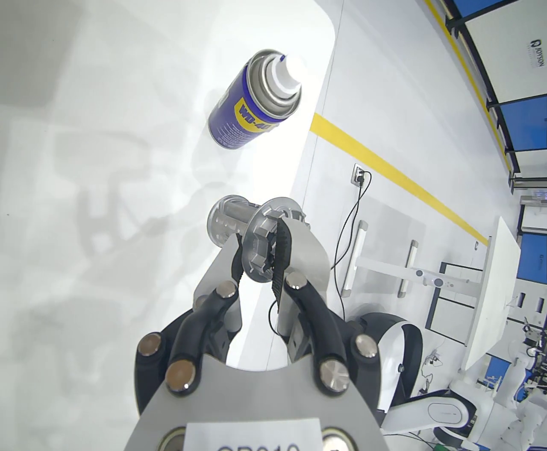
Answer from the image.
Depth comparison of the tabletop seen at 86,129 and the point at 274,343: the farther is the point at 274,343.
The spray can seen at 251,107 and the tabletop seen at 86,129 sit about 0.140 metres from each other.
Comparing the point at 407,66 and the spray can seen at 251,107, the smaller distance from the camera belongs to the spray can seen at 251,107.
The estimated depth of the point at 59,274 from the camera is 0.163 metres.
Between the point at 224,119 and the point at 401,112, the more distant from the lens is the point at 401,112.
